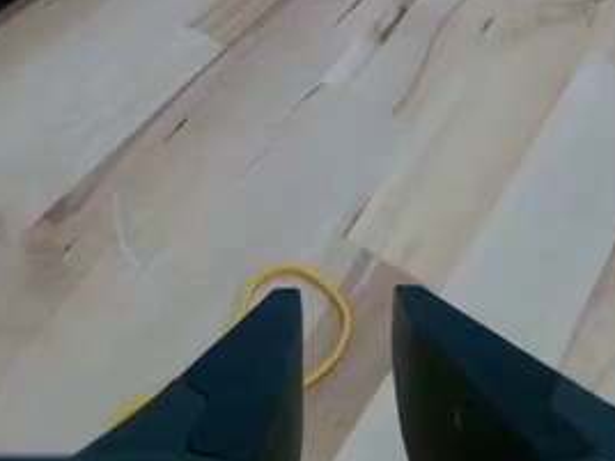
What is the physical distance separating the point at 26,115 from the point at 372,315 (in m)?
0.157

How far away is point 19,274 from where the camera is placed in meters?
0.251

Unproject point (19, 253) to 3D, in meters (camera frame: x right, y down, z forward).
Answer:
(-0.100, 0.008, 0.255)

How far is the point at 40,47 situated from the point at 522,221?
0.211 meters

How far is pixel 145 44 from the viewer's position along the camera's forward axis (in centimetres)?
31.7

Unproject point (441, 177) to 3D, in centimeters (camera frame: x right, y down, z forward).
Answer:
(5.1, -2.0, 28.6)

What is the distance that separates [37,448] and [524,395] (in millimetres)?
183

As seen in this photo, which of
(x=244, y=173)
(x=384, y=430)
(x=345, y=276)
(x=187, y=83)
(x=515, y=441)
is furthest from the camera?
(x=187, y=83)

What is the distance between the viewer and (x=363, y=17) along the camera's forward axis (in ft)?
1.101

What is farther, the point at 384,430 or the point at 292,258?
the point at 292,258

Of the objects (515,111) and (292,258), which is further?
(515,111)

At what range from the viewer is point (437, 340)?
87 millimetres

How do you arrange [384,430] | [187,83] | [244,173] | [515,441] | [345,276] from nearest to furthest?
[515,441]
[384,430]
[345,276]
[244,173]
[187,83]

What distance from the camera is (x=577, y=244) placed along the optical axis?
0.893ft

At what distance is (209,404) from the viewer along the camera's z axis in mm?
71

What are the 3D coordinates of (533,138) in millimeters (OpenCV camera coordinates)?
(91, -37, 299)

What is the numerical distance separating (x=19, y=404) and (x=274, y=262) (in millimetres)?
93

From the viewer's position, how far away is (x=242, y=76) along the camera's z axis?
12.20 inches

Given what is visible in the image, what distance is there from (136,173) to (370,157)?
90mm

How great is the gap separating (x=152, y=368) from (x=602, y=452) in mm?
189

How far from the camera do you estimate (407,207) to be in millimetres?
277

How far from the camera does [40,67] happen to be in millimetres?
305

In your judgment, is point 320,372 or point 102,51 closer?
point 320,372
